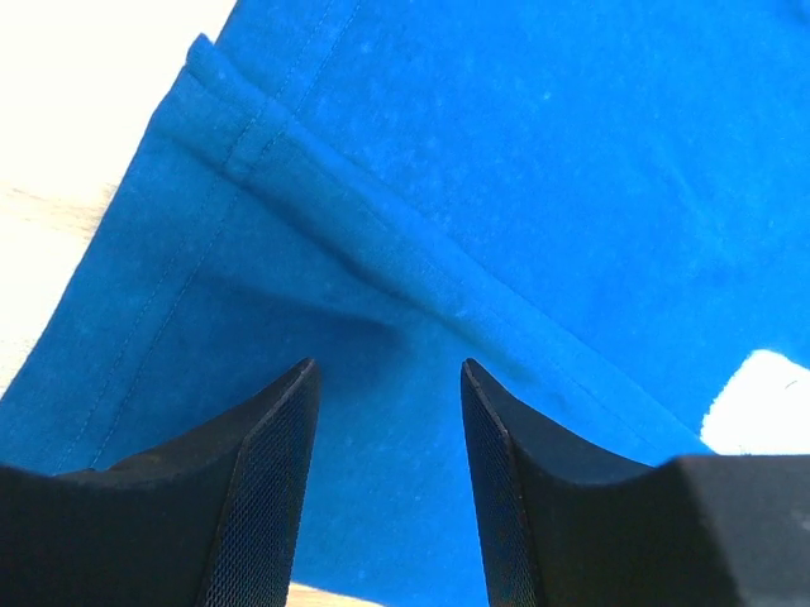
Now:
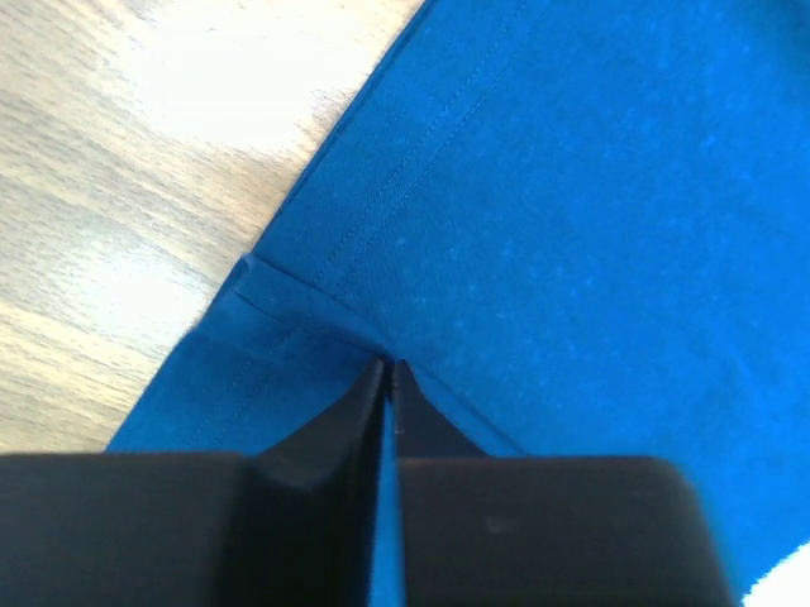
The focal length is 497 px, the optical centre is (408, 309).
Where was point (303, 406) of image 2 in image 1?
[280, 240]
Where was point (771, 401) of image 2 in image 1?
[707, 219]
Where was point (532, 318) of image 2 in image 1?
[499, 135]
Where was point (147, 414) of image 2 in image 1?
[101, 258]
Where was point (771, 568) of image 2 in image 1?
[719, 385]
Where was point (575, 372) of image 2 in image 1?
[543, 193]
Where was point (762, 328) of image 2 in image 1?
[694, 146]
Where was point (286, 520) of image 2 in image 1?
on the gripper
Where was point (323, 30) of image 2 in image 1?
out of view
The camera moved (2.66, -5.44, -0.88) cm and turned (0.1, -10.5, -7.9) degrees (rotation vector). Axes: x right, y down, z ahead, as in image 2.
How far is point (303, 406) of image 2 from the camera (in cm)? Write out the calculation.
Same point in image 1: (280, 240)
Lens distortion: small
Corrected for the turn = (280, 240) rotated by (-0.1, 10.5, 7.9) degrees = (384, 232)
Parallax in y = 232 - 406 = -174 px
Pixels from centre = 232 - 309 = -77 px
Depth = (focal length * move down - pixels from centre * move ahead) / parallax = (497 * (-5.44) - (-77) * (-0.88)) / (-174) = (-2703.68 - 67.76) / (-174) = -2771.44 / (-174) = 15.9 cm
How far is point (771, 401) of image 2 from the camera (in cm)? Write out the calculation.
Same point in image 1: (707, 219)
Lens distortion: small
Corrected for the turn = (707, 219) rotated by (-0.1, 10.5, 7.9) degrees = (860, 262)
Parallax in y = 262 - 401 = -139 px
Pixels from centre = 262 - 309 = -47 px
Depth = (focal length * move down - pixels from centre * move ahead) / parallax = (497 * (-5.44) - (-47) * (-0.88)) / (-139) = (-2703.68 - 41.36) / (-139) = -2745.04 / (-139) = 19.7 cm
